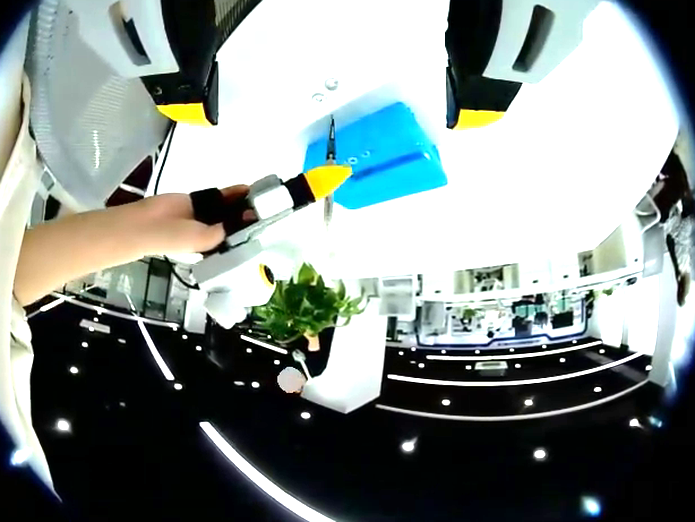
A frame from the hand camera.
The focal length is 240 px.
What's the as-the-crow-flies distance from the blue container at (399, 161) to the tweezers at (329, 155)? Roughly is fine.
14 centimetres
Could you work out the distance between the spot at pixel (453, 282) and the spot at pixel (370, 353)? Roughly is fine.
174 centimetres
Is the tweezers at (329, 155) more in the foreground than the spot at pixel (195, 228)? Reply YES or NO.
NO
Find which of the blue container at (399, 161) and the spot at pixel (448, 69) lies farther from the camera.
The blue container at (399, 161)
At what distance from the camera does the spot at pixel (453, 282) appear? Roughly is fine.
256 centimetres
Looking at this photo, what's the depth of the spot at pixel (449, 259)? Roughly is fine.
89 centimetres
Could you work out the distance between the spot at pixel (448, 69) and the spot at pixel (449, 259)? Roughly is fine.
90 centimetres
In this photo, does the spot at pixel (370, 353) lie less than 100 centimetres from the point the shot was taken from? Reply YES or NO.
NO
